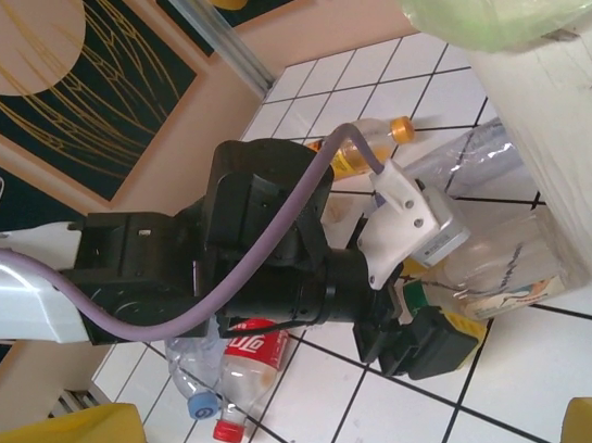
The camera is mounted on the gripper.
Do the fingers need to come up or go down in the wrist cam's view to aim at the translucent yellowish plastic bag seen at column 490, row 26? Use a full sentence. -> For the jaws to point directly at the translucent yellowish plastic bag, the camera frame direction is up.
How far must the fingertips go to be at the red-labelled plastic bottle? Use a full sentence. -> Measured from the fingertips, the red-labelled plastic bottle is 365 mm away.
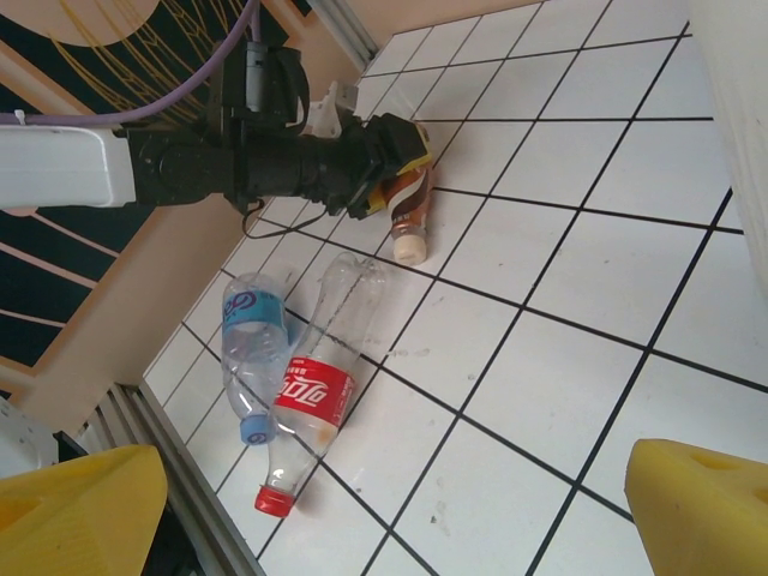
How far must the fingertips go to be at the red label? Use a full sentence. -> Measured from the fingertips, the red label is 317 mm away.
